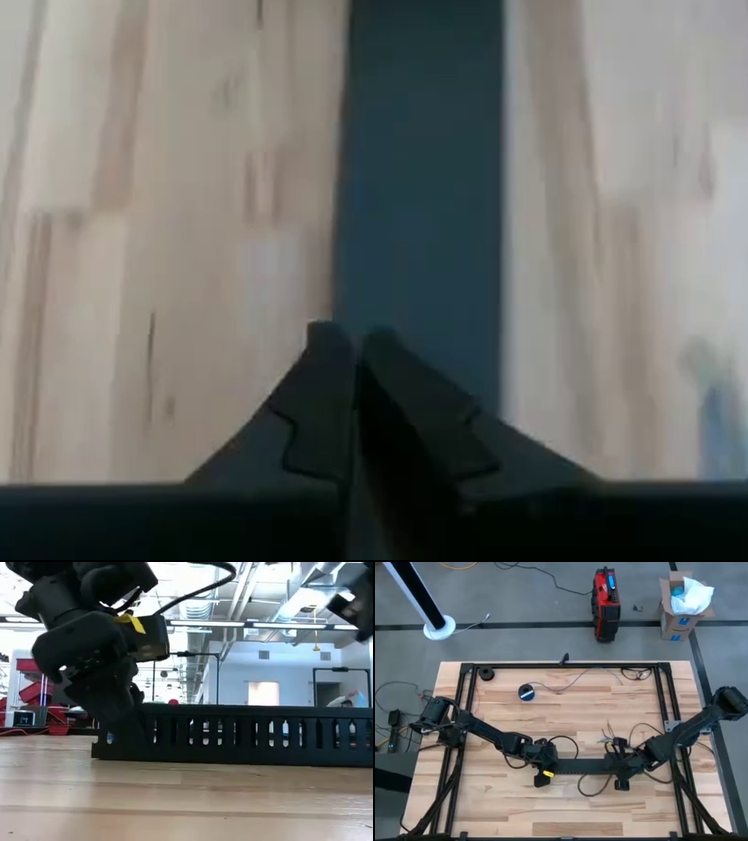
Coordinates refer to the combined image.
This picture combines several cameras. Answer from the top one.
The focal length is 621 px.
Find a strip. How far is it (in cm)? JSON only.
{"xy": [426, 135], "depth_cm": 23.3}
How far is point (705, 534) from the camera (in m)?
0.04
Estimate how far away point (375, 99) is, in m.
0.24
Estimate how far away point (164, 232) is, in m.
0.23
